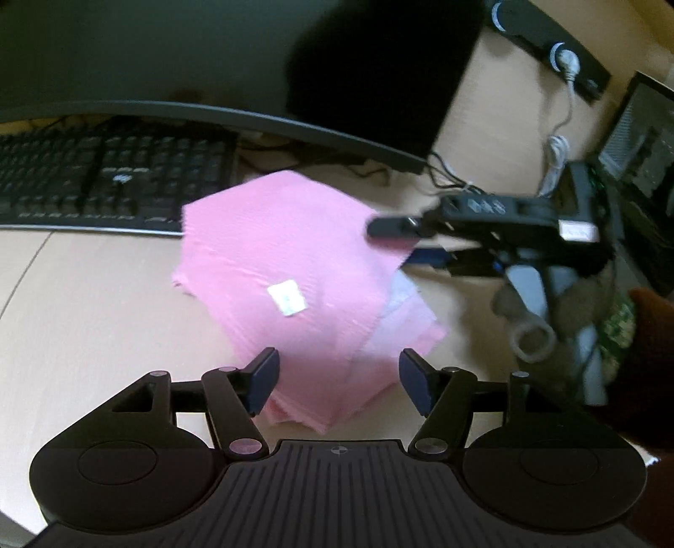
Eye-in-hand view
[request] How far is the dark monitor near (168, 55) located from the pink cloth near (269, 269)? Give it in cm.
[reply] 21.8 cm
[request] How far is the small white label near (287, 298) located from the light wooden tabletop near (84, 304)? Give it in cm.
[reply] 16.8 cm
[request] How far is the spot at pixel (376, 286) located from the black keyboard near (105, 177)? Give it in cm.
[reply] 26.8 cm
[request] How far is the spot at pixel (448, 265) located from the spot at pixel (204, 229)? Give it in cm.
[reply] 20.3 cm
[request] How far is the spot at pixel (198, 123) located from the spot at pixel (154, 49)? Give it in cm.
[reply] 10.5 cm
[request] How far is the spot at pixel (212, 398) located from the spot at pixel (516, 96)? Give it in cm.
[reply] 58.1 cm
